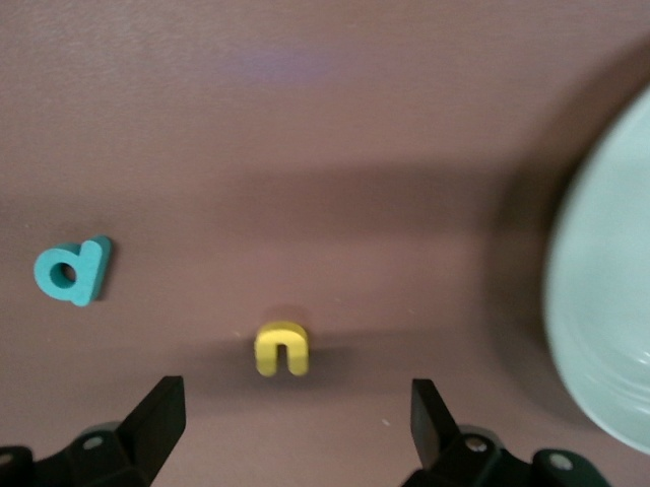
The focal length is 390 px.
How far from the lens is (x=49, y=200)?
162mm

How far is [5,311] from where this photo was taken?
178mm

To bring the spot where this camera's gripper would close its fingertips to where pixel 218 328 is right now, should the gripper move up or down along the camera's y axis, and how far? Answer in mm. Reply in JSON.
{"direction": "up", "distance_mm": 21}

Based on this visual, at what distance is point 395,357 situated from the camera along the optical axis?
0.616 feet

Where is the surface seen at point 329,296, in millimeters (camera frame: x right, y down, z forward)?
(1, 23, 177)

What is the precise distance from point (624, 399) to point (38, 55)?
0.287 m

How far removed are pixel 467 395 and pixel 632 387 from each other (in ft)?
0.246

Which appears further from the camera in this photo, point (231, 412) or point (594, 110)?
point (231, 412)

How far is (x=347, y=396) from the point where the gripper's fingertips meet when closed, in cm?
4.0

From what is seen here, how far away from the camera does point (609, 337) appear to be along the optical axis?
0.584ft

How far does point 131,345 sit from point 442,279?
0.482 feet

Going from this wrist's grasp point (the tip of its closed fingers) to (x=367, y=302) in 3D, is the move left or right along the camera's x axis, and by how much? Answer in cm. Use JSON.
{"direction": "right", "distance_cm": 2.9}

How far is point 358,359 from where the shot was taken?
18.8 centimetres

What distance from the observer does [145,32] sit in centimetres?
14.3

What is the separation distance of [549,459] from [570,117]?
125 mm

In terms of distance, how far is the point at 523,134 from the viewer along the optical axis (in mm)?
155

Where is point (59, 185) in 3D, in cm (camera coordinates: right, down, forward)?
(-11.0, -2.5, 16.0)

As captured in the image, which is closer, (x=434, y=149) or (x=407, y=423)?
(x=434, y=149)

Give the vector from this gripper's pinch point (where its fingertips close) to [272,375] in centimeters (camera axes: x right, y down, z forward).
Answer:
(-1.6, 0.4, 2.7)

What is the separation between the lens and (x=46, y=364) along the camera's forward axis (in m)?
0.186

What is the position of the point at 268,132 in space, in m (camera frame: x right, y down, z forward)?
(-0.023, -0.044, 0.155)

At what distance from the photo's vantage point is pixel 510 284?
0.576 feet

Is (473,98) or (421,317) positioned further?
(421,317)

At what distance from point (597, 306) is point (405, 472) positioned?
12.9cm

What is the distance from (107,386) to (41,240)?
0.250 feet
